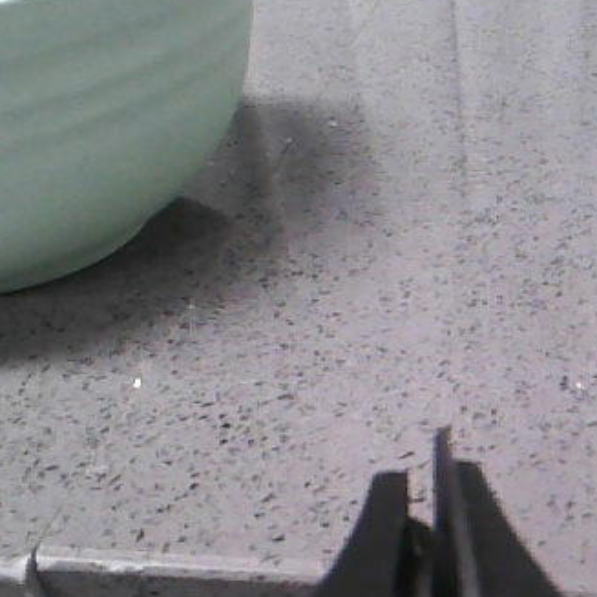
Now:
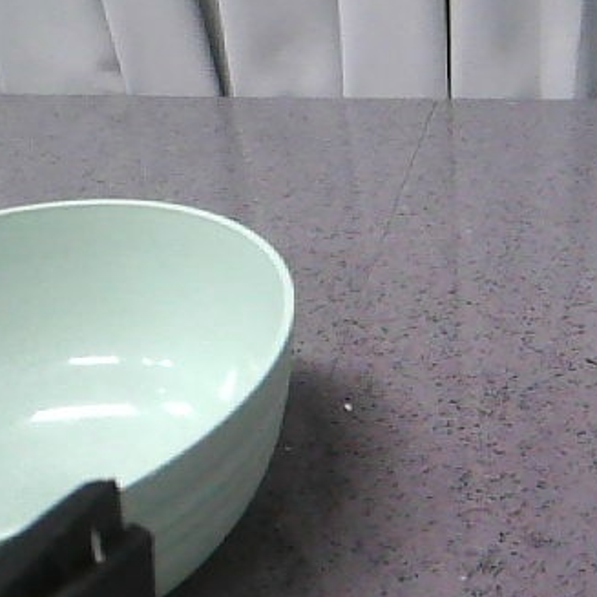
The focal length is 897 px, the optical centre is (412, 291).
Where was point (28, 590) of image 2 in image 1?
on the gripper
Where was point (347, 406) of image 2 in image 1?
[332, 122]
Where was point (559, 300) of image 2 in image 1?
[563, 37]
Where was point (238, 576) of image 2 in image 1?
[209, 243]
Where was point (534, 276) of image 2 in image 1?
[535, 23]
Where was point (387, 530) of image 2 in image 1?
[374, 202]
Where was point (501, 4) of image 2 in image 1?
out of view
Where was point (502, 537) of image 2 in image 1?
[501, 200]
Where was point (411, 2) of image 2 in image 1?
out of view
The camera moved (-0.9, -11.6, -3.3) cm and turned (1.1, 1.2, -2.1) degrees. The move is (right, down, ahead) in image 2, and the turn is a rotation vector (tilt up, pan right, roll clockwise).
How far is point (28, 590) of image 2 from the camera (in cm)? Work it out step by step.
Same point in image 1: it moves with the camera, so can't triangulate
Depth by eye ~ 8.7 cm
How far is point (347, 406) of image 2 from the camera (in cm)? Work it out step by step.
Same point in image 1: (332, 122)
Lens distortion: small
With the camera's turn undone = (332, 122) rotated by (-1.1, -1.2, 2.1) degrees = (319, 136)
Parallax in y = 136 - 406 = -270 px
Pixels from centre = 136 - 291 = -155 px
Depth = (focal length * move down - pixels from centre * move ahead) / parallax = (897 * (-11.6) - (-155) * (-3.3)) / (-270) = (-10405.2 - 511.5) / (-270) = -10916.7 / (-270) = 40.4 cm
